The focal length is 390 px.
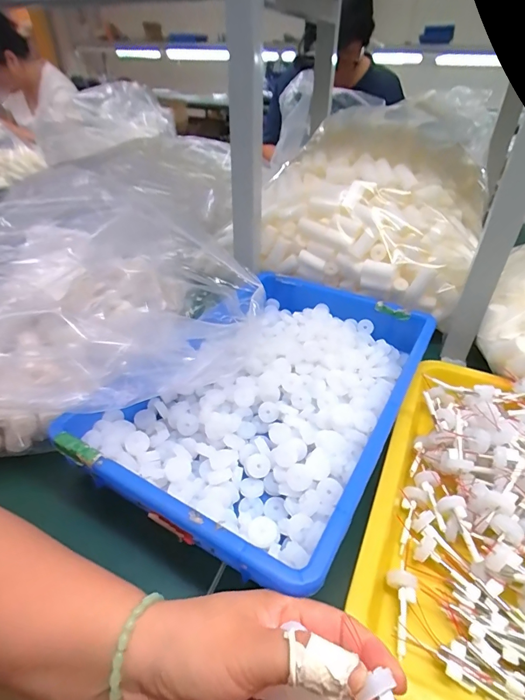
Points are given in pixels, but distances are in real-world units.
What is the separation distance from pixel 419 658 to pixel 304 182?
1.774 ft

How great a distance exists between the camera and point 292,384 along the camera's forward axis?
1.380 ft

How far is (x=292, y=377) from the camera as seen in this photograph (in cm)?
42.5

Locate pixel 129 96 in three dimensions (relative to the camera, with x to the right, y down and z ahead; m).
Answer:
(-0.335, -0.639, 0.979)

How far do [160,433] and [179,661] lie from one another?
7.92 inches

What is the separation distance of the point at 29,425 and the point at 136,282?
0.640ft

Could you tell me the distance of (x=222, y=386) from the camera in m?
0.417

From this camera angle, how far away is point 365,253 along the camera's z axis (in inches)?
19.95

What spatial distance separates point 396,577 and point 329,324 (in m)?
0.283

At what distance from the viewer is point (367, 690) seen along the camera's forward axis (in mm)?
174

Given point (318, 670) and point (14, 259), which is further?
point (14, 259)

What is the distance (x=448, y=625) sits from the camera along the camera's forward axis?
26.3cm

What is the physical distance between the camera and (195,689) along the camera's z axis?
7.38 inches

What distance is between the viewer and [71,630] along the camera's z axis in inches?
8.31

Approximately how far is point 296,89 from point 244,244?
397 millimetres

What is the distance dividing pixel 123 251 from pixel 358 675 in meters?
0.458

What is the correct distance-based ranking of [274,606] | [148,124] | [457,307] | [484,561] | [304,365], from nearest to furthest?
[274,606], [484,561], [304,365], [457,307], [148,124]

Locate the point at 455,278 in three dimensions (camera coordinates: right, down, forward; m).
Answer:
(0.244, -0.090, 0.491)

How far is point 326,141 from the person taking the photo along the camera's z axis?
56.0cm

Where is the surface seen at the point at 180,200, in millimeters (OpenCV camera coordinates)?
(-136, -246, 641)

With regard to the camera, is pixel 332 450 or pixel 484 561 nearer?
pixel 484 561

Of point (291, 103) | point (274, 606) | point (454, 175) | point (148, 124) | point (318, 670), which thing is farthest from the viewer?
point (148, 124)
